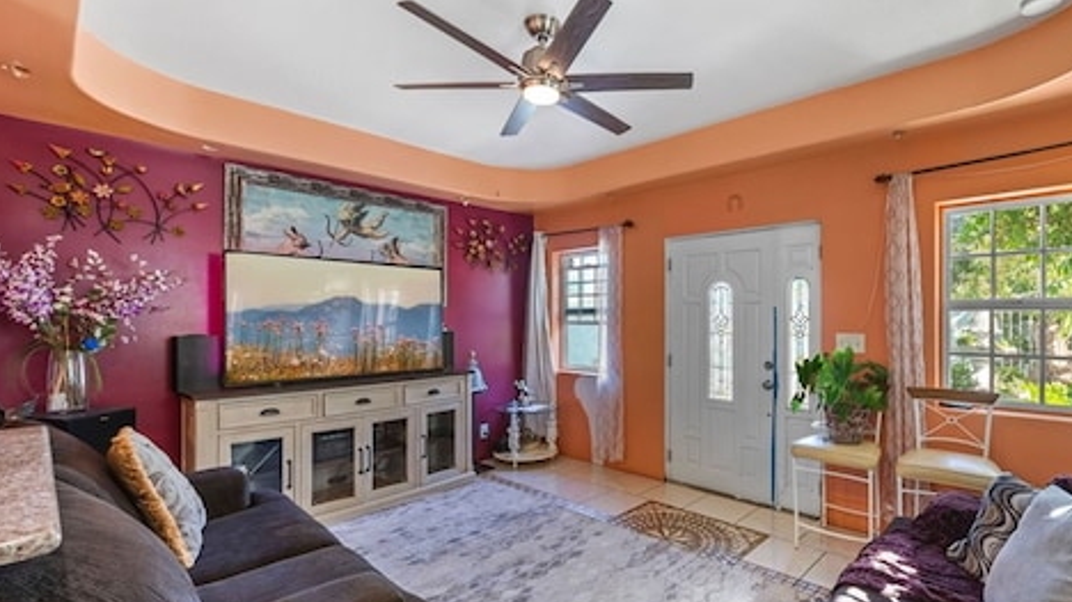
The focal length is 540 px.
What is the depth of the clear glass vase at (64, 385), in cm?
285.0
